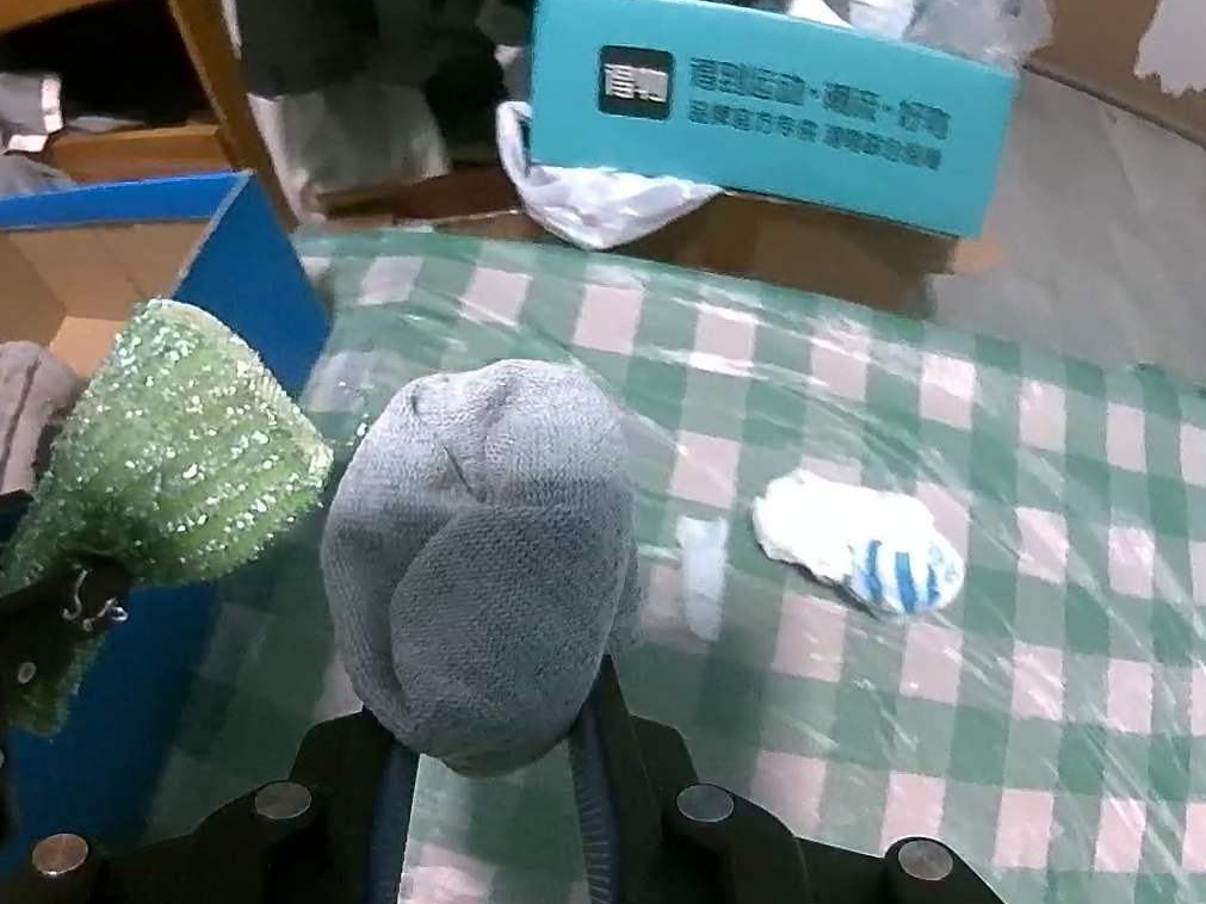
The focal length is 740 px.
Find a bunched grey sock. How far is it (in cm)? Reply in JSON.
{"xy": [484, 544], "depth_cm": 9.7}
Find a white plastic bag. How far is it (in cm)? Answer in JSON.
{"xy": [598, 186], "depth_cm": 49.5}
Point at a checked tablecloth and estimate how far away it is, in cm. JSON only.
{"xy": [941, 662], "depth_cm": 27.5}
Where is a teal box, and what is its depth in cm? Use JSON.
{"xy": [762, 107], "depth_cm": 43.0}
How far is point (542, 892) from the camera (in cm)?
24.8
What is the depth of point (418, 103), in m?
0.79
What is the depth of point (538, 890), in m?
0.25
